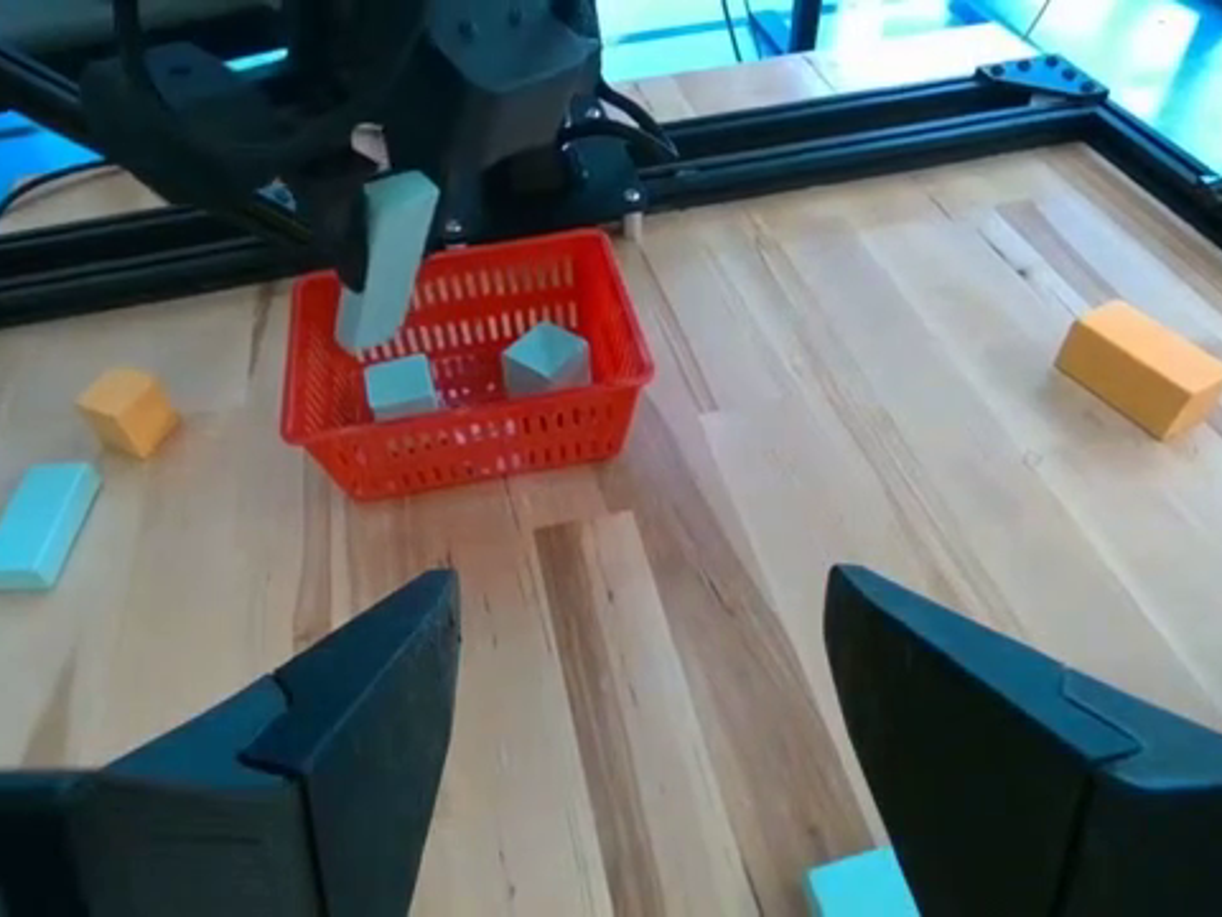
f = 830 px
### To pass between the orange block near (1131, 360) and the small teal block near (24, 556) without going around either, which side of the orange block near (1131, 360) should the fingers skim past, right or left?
Left.

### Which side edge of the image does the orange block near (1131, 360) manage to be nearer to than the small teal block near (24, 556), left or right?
Right.

